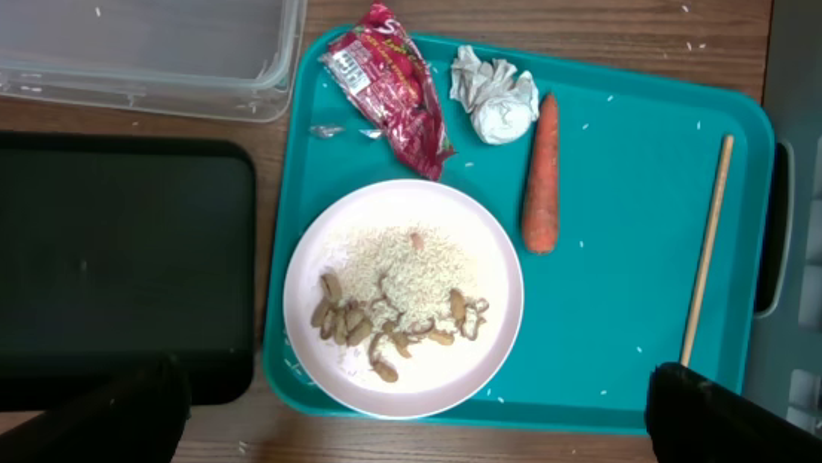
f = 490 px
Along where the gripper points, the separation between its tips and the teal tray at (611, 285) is 27.6 centimeters.
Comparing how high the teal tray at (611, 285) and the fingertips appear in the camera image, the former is higher.
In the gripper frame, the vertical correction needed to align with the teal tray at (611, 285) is 17.0 centimeters down.
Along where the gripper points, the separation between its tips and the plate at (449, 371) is 22.3 centimeters.
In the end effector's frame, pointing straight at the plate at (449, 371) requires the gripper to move down.
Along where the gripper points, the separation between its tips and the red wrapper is 30.8 centimeters.
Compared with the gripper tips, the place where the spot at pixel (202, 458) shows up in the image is lower.
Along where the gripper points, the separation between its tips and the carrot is 27.6 centimeters.
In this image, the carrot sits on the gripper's right.
